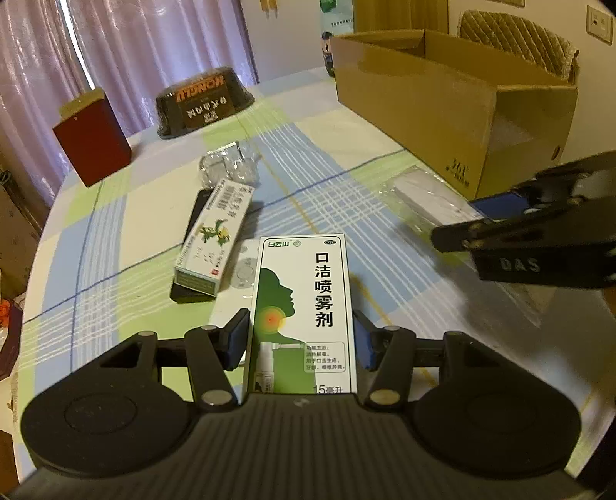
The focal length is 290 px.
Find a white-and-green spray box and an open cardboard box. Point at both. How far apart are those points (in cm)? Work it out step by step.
White-and-green spray box: at (303, 307), depth: about 14.5 cm
Open cardboard box: at (442, 112), depth: about 24.1 cm
Gap in the image plane: about 21.7 cm
Depth gap = 24.1 - 14.5 = 9.6 cm
Straight-line distance = sqrt(gap in the image plane^2 + depth gap^2) = sqrt(21.7^2 + 9.6^2) = 23.7 cm
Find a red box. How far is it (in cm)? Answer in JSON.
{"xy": [92, 142], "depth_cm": 38.2}
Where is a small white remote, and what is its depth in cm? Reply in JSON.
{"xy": [244, 265], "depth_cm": 24.0}
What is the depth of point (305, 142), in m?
0.385
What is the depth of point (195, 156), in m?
0.414
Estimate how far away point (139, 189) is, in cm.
38.2
